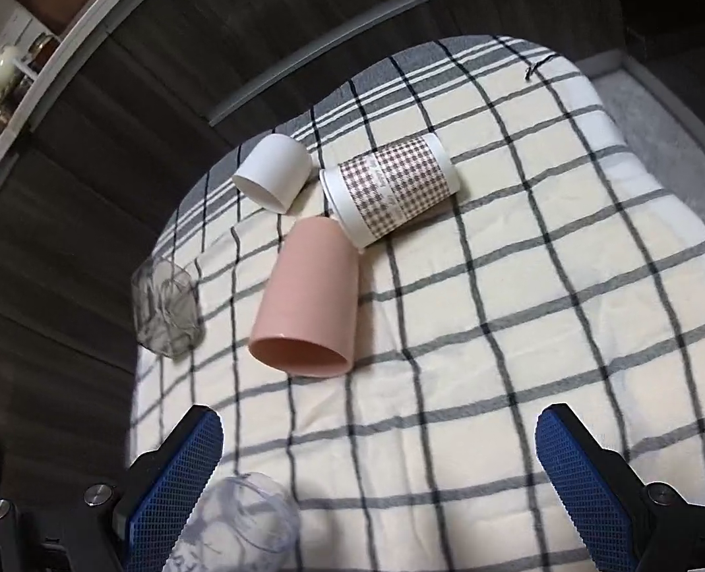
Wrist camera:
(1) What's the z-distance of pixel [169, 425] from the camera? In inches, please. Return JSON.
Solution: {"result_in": 14.7}
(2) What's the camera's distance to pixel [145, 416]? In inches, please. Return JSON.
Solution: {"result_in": 15.9}
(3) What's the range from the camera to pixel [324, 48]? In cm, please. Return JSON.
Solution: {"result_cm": 73.5}
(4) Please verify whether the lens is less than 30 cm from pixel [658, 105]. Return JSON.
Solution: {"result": false}
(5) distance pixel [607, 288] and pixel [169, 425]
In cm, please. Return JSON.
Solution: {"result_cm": 40.7}
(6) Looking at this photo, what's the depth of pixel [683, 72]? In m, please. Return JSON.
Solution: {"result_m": 0.532}
